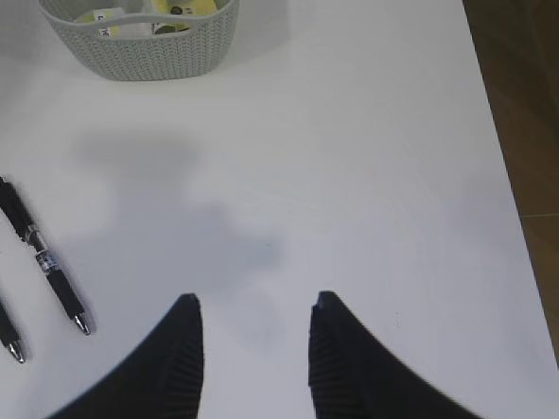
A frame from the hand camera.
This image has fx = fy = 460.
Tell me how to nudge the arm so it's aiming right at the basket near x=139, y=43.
left by 0.079 metres, up by 0.042 metres
